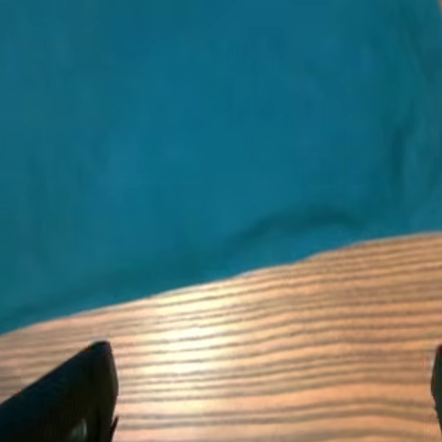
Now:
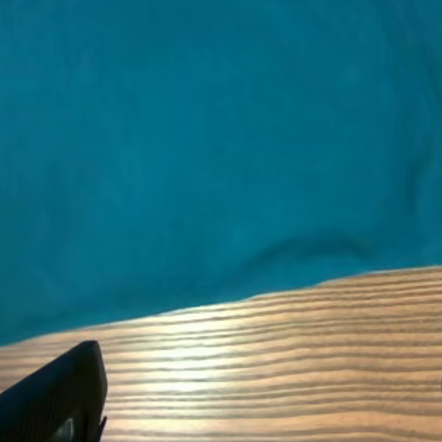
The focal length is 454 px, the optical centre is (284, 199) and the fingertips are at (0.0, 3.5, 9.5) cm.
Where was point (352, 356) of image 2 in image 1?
[346, 329]
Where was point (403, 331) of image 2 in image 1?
[396, 301]
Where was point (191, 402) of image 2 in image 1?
[188, 383]
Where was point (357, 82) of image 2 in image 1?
[338, 50]
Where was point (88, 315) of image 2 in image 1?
[79, 302]
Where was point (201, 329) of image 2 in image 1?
[194, 310]
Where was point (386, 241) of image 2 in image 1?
[374, 211]
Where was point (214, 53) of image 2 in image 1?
[193, 28]
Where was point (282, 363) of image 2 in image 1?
[276, 339]
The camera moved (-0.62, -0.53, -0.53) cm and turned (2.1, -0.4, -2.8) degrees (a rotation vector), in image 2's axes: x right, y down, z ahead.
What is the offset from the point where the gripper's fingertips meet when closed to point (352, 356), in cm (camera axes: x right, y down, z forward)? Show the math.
In image 1: (346, 329)
Lens distortion: small
Corrected for the turn = (346, 329) rotated by (-2.1, 0.4, 2.8) degrees = (343, 350)
Parallax in x = 343 - 352 = -9 px, too small to triangulate
Depth by eye: about 27.4 cm
Right of the camera = (x - centre x) * depth / focal length = (352 - 284) * 27.4 / 454 = 4.1 cm
Down from the camera = (y - centre y) * depth / focal length = (356 - 199) * 27.4 / 454 = 9.5 cm
From the fingertips = (right, down, depth) - fingertips = (4.1, 9.5, 27.4) - (0.0, 3.5, 9.5) = (4.1, 6.0, 17.9) cm
Between the fingers? no
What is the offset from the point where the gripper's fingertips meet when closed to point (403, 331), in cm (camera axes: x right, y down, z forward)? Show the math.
In image 1: (396, 301)
Lens distortion: small
Corrected for the turn = (396, 301) rotated by (-2.1, 0.4, 2.8) degrees = (395, 324)
Parallax in x = 395 - 403 = -8 px, too small to triangulate
Depth by eye: about 26.3 cm
Right of the camera = (x - centre x) * depth / focal length = (403 - 284) * 26.3 / 454 = 6.9 cm
Down from the camera = (y - centre y) * depth / focal length = (331 - 199) * 26.3 / 454 = 7.6 cm
From the fingertips = (right, down, depth) - fingertips = (6.9, 7.6, 26.3) - (0.0, 3.5, 9.5) = (6.9, 4.1, 16.8) cm
Between the fingers? no
